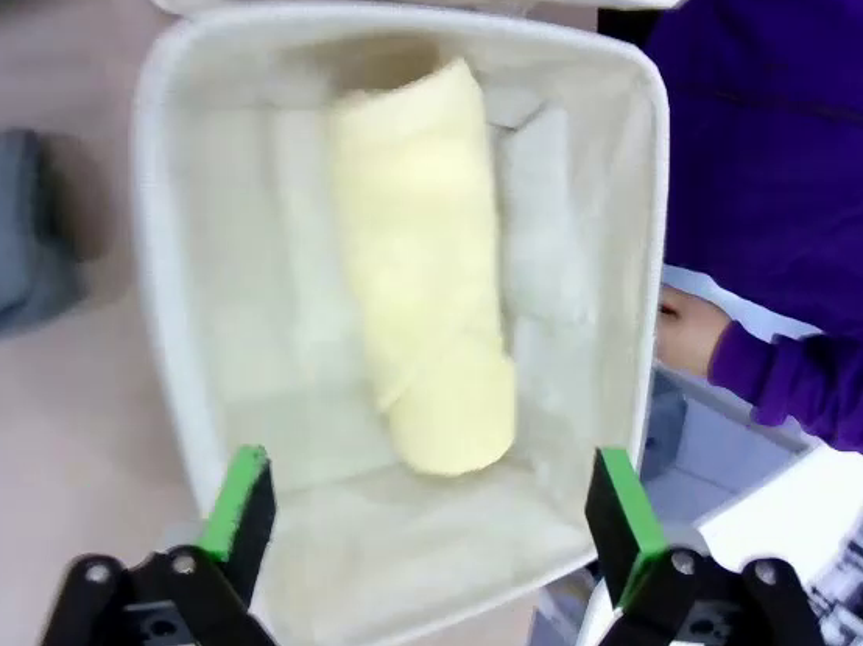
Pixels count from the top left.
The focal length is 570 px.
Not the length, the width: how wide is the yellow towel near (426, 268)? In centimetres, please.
7.7
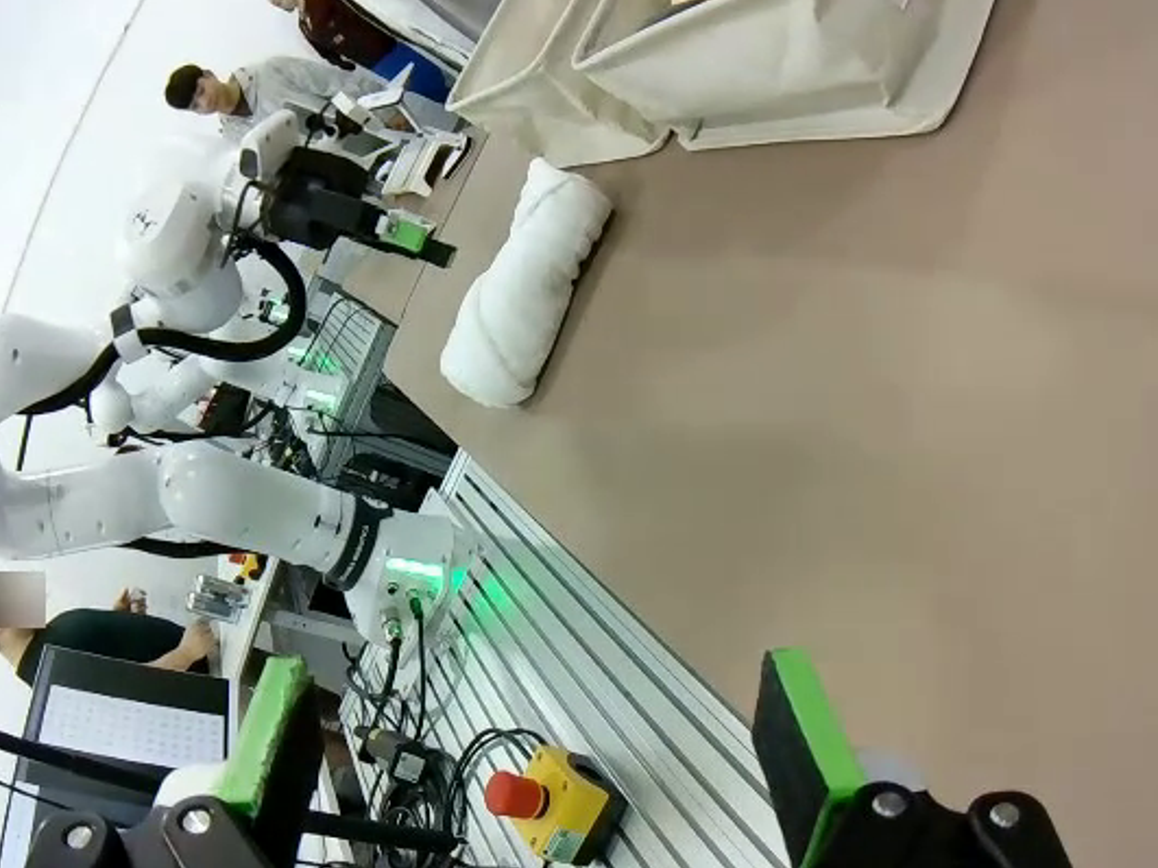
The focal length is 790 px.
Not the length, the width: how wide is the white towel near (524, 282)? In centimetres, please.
7.4
